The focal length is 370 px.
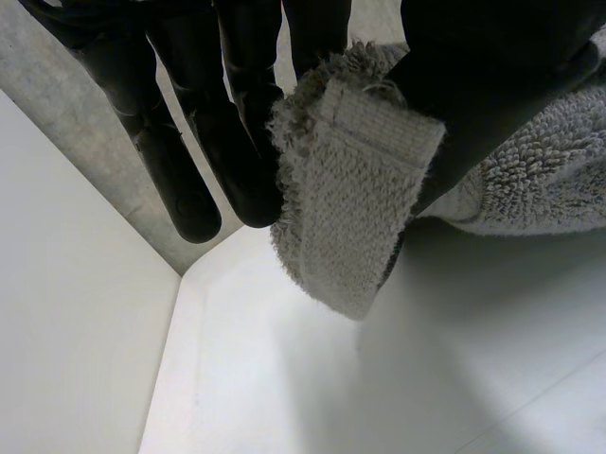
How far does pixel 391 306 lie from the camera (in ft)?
0.885

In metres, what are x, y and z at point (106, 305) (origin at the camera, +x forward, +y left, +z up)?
(0.433, 0.231, -0.089)

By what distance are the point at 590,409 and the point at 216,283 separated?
446mm

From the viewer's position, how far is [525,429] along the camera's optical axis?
159mm

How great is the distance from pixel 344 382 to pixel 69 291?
31.9cm

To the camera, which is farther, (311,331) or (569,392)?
(311,331)

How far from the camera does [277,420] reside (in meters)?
0.250

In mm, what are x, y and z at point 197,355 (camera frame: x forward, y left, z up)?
(395, 113, -133)

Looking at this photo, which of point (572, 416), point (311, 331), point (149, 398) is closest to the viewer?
point (572, 416)

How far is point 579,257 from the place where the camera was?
0.210 meters

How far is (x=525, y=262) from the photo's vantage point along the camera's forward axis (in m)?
0.230

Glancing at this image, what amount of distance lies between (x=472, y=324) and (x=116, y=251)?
0.488 metres

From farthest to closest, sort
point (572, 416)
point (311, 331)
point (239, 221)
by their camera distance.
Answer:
point (239, 221), point (311, 331), point (572, 416)

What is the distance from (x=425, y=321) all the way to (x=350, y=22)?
1.795 ft

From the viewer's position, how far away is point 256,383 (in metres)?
0.296

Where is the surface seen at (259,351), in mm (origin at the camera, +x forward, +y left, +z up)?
(327, 39, -107)

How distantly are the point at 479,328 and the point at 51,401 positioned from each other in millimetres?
326

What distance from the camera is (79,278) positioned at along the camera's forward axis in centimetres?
42.2

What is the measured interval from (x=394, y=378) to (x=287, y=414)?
0.262 feet

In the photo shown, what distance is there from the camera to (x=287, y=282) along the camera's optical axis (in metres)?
0.397

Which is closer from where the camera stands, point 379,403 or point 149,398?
point 379,403

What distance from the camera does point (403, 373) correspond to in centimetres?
21.9

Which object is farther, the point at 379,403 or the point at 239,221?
the point at 239,221
